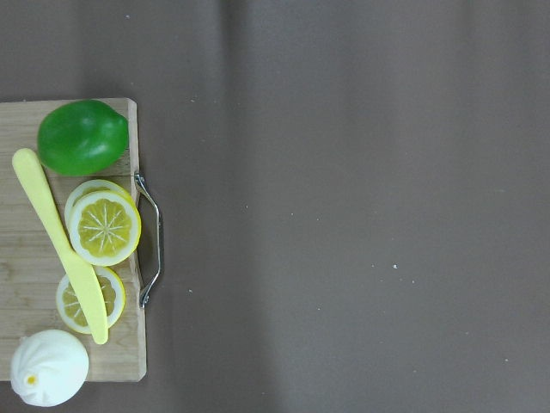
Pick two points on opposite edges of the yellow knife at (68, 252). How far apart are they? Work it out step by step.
Physical size ≈ 16.9 cm
Edges: (20, 148), (107, 335)
Size in pixels = √((107 − 20)² + (335 − 148)²) = 206 px
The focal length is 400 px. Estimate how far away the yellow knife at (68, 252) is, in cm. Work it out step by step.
Depth = focal length × physical size / size in pixels = 400 × 16.9 / 206 = 32.8 cm
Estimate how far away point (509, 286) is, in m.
0.334
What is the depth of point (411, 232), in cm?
33.6
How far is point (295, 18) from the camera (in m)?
0.335
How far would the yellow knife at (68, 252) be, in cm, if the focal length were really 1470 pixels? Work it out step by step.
Depth = focal length × physical size / size in pixels = 1470 × 16.9 / 206 = 120.6 cm
